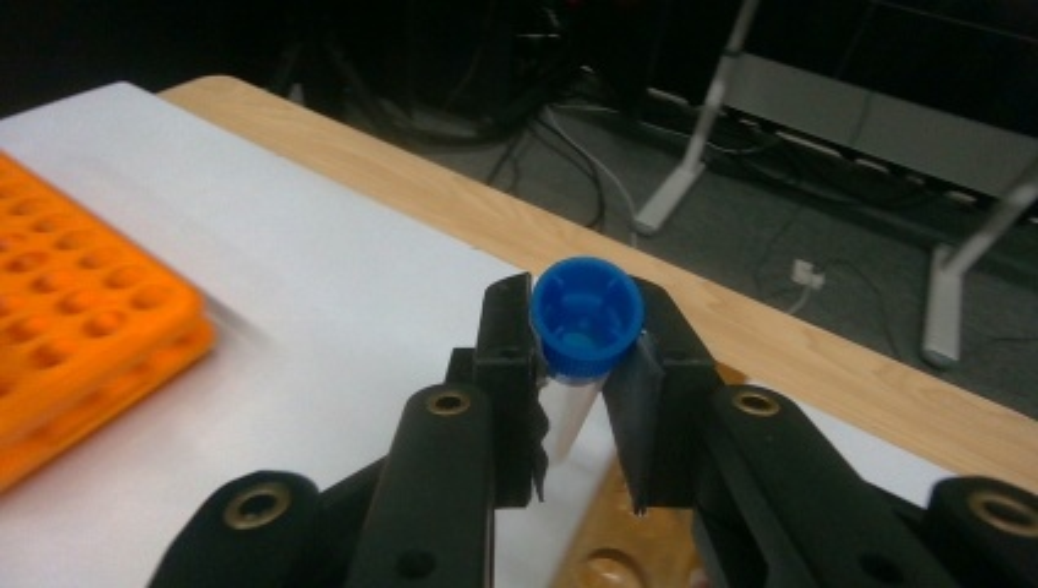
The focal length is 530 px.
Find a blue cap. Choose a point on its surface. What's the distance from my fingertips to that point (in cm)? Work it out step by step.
Where the fingertips would meet: pixel (560, 324), depth ≈ 11.2 cm
Blue cap: pixel (588, 307), depth ≈ 9.4 cm
Ahead = object depth − fingertip depth = 9.4 − 11.2 = -1.8 cm
Right of the fingertips ≈ 0.4 cm
Down from the fingertips ≈ -0.4 cm
Distance = √(ahead² + right² + down²) = √((-1.8)² + 0.4² + (-0.4)²) = 1.9 cm
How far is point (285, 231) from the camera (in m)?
0.377
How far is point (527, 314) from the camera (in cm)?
8.9
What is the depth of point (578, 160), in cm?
169.6
